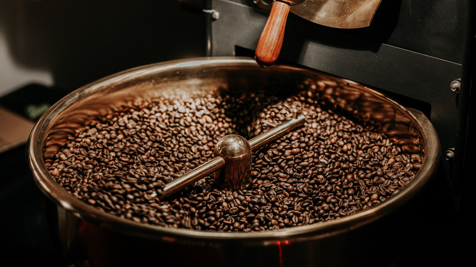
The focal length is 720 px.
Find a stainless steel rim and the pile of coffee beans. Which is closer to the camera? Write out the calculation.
Stainless steel rim: at (216, 236), depth ≈ 69.0 cm
Pile of coffee beans: at (188, 141), depth ≈ 98.8 cm
Compare the depths: 69.0 < 98.8
Closer: stainless steel rim
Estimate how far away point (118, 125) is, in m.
0.992
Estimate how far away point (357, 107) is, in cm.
97.9
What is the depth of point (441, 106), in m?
0.886
